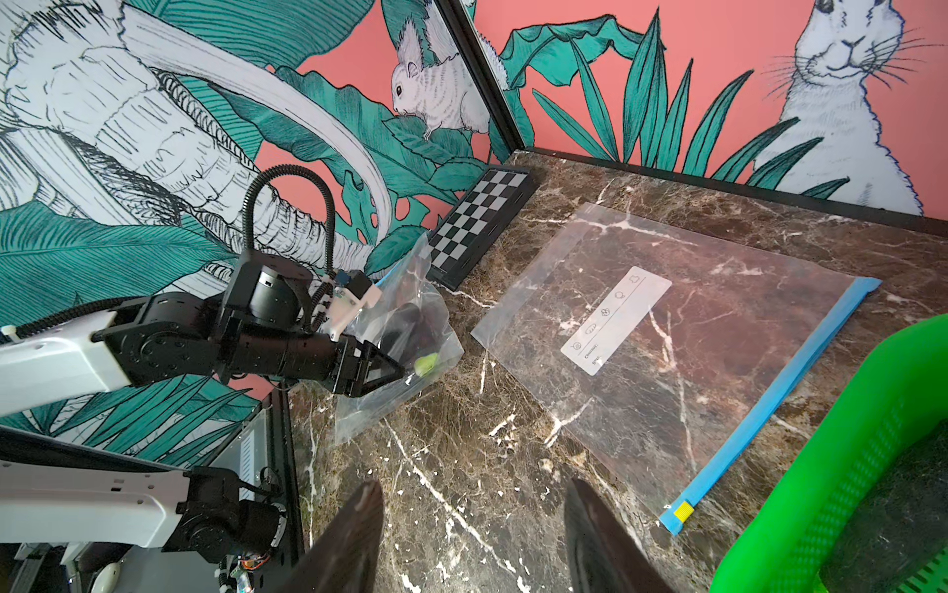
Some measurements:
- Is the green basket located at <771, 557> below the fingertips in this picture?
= yes
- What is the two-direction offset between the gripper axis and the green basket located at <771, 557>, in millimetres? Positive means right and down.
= 161, 104
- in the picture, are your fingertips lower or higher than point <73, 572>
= higher
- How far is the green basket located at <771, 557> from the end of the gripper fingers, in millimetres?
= 196
